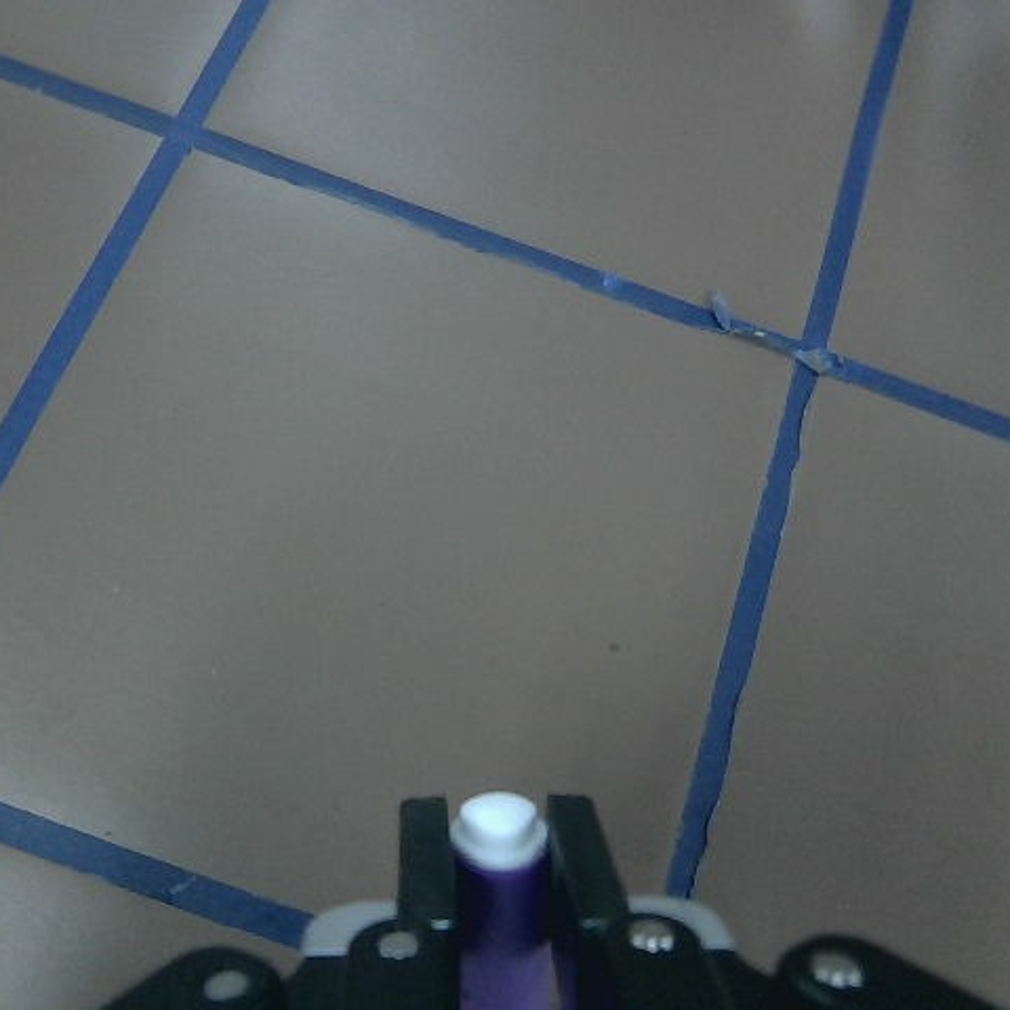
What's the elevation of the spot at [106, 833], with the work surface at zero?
0.0 cm
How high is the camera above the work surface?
30.3 cm
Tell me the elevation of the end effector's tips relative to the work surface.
13.5 cm
